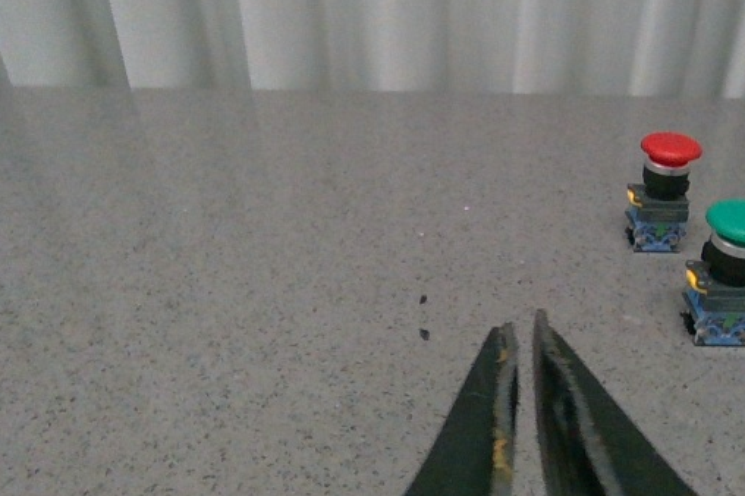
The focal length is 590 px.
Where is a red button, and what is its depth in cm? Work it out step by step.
Pixel: (672, 150)
Edge pixels: (644, 149), (701, 149)
Size in pixels = 701 - 644 = 57 px
Real size: about 3.6 cm
Distance = focal length * real size / size in pixels = 590 * 3.6 / 57 = 37.3 cm
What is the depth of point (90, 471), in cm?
25.1
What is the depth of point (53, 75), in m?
0.724
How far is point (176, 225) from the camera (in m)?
0.432
